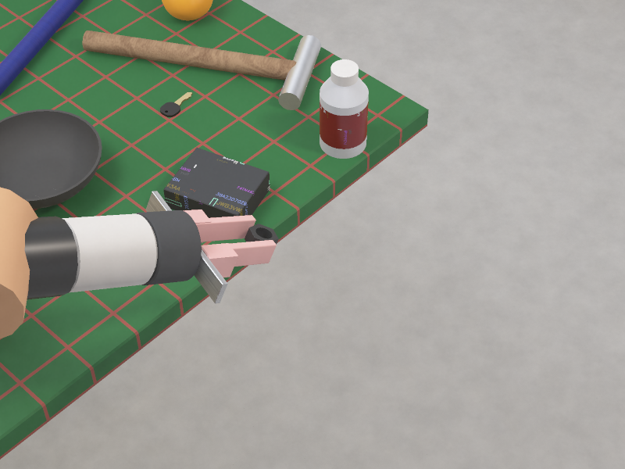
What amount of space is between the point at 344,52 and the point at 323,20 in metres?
0.144

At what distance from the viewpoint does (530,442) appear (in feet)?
6.958

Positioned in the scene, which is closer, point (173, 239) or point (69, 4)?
point (173, 239)

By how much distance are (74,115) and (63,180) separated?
7.6cm

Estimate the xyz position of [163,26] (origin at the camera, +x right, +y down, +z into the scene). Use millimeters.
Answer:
(-190, -265, 1449)

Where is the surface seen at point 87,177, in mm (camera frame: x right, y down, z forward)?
(-240, -60, 1211)

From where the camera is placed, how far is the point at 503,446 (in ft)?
6.940

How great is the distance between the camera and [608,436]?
2.129 metres

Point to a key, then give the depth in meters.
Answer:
[175, 106], 1.342 meters

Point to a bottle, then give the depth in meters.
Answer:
[343,111], 1.233 meters

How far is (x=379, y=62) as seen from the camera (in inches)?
112.85

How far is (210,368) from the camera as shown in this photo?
223.7 cm

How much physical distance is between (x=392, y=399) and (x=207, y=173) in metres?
1.065

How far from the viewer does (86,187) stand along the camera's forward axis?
1.257 metres

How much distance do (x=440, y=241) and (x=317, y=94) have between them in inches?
45.20

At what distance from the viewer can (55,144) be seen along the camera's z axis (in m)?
1.289

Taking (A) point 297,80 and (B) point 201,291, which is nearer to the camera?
(B) point 201,291

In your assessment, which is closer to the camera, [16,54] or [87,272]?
[87,272]

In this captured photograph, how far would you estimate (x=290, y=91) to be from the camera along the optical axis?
132.5cm
